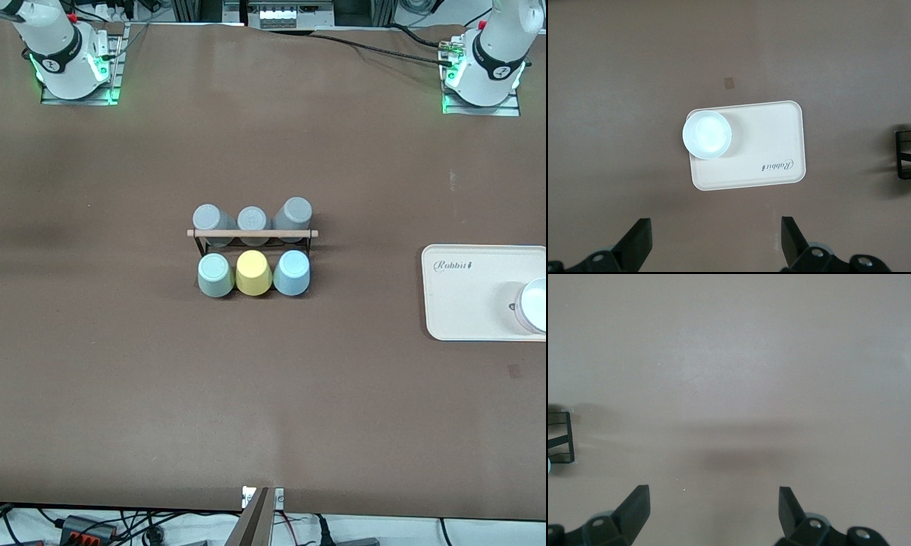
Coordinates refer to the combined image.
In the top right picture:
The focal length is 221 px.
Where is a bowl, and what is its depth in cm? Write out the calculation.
Position in the image: (707, 134)
Edge pixels: (682, 135), (731, 135)
Size in pixels = 731 - 682 = 49 px
Real size ~ 12.1 cm
Distance = focal length * real size / size in pixels = 221 * 12.1 / 49 = 54.6 cm
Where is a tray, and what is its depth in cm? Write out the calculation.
Position in the image: (763, 142)
Edge pixels: (743, 105), (750, 186)
Size in pixels = sqrt((750 - 743)**2 + (186 - 105)**2) = 81 px
Real size ~ 22.0 cm
Distance = focal length * real size / size in pixels = 221 * 22.0 / 81 = 60.0 cm
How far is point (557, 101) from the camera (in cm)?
58.6
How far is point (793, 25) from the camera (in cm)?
56.8
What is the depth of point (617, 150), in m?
0.595
